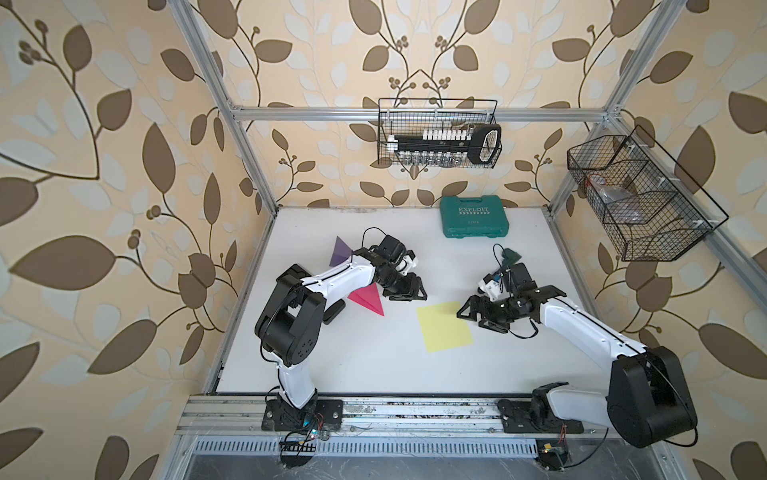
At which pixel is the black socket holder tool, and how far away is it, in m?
(477, 144), 0.855 m
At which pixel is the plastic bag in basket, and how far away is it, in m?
(620, 205), 0.711 m
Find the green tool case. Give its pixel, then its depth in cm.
(473, 215), 113.8 cm
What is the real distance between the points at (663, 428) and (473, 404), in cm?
43.7
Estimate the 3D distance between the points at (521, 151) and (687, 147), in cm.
44.5
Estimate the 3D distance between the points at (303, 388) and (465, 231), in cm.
74.2
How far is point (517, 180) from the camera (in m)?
1.136
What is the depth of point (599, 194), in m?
0.736
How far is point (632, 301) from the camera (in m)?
0.850
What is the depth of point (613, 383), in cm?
43.9
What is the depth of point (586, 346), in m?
0.507
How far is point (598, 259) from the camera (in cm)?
100.2
